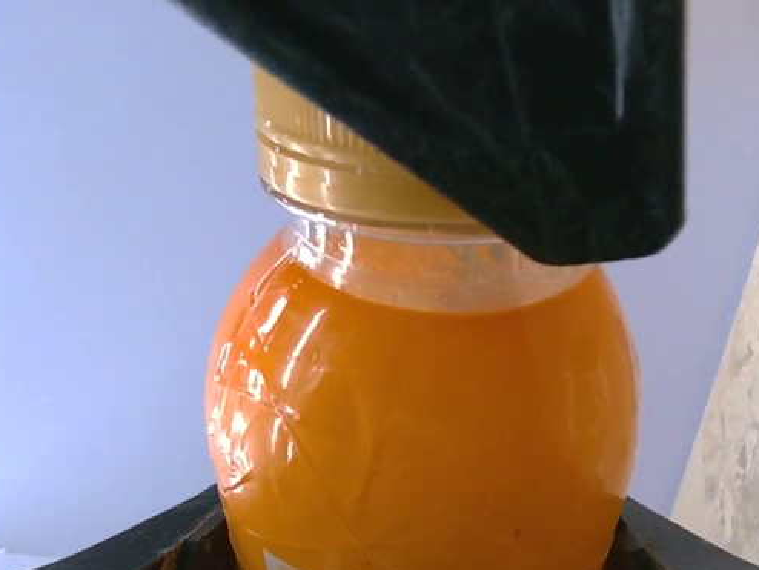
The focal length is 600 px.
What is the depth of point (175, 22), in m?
0.566
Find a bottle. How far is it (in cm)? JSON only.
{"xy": [421, 401], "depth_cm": 6.4}
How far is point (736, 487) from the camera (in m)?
0.577
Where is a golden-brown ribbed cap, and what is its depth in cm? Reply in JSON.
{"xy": [318, 165], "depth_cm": 5.9}
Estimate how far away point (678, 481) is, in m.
0.697
